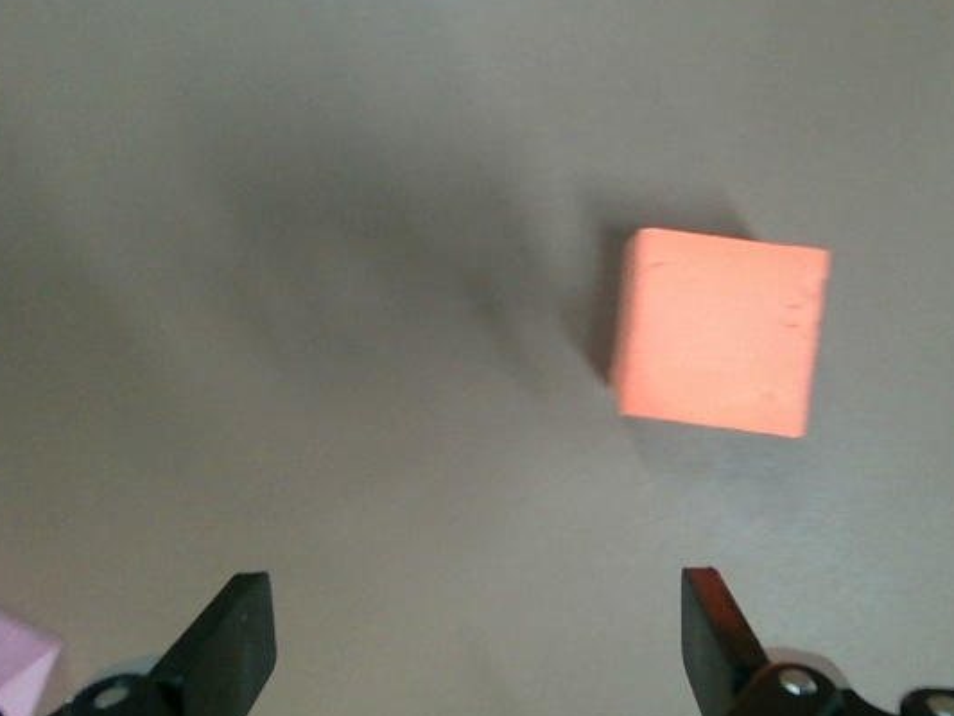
What forward distance along the gripper's axis separates the fingertips from the purple block at column 0, row 661, in centimetres? Return JSON.
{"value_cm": 11.7}

Where does the orange block at column 718, row 332 sit relative to the end effector, in its frame, along all three axes, in centimetres? Return JSON. Count right and down and forward as positive.
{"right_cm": 7.4, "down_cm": -5.1, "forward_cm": 6.7}

What is the lateral distance, with direction, from the gripper tips to the purple block at column 0, row 661, in centimetres? Return JSON. Positive means right.
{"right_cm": -20.8}

Up or down, in the image from the gripper's camera, to point the fingers at the purple block at column 0, row 661? Return JSON.
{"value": "down"}

